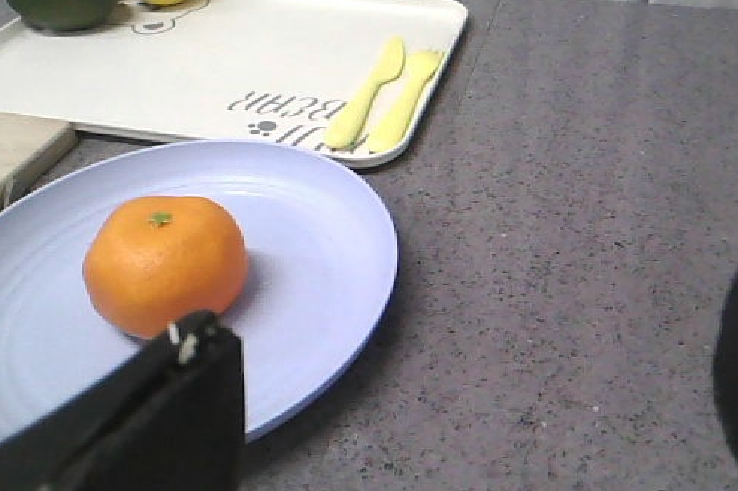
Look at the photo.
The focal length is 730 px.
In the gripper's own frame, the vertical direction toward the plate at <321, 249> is down.
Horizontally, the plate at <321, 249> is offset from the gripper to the left.
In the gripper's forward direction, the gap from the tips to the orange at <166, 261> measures 20 centimeters.
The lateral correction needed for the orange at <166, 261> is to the left.
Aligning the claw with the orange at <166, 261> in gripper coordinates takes 14 centimeters left and 9 centimeters down.
